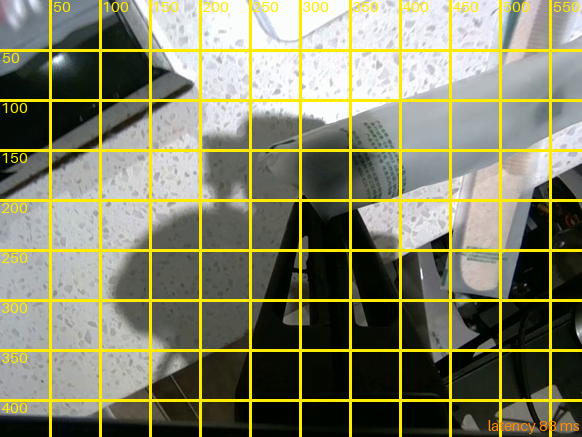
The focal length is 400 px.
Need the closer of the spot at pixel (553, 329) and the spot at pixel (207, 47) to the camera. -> spot at pixel (207, 47)
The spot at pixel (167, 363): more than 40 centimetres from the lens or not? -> No.
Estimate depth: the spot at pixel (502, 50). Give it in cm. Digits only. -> 20.1
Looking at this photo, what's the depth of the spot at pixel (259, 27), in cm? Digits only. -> 20.0
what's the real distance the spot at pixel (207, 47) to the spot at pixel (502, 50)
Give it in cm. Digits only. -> 15.1
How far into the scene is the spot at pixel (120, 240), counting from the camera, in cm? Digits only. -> 22.0
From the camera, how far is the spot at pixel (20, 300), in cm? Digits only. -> 22.7
